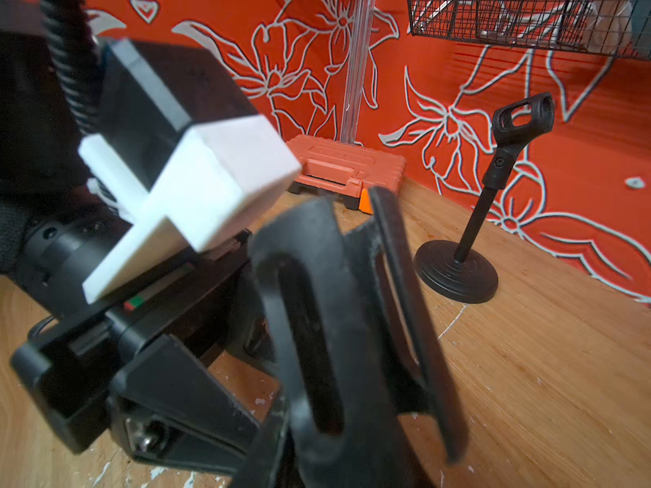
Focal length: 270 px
Operator: Tell me whether the surface at (597, 323) is closer to the camera than the surface at (135, 202).
Robot: no
Operator: Give me the depth of the surface at (182, 217). Tell me briefly.
Robot: Around 7.3 centimeters.
Operator: What's the camera depth reading for the surface at (173, 372)? Tell me briefly.
Robot: Somewhere near 9.8 centimeters.
Operator: I want to know how far the surface at (140, 383) is from the camera. Tell me briefly.
Robot: About 9.2 centimeters from the camera.
Operator: Distance of the surface at (244, 422) from the lens? Tell me briefly.
Robot: Estimated at 10.2 centimeters.
Operator: How far away from the viewer does the surface at (367, 138) sit? Tell me briefly.
Robot: It's roughly 79.9 centimeters from the lens.
Operator: Q: distance between the surface at (244, 422) and the surface at (367, 138)? Tell me briefly.
Robot: Around 79.6 centimeters, point to point.
Operator: Taking depth into account, what's the distance between the surface at (597, 323) and the surface at (135, 202)? Tell me briefly.
Robot: They're about 49.6 centimeters apart.
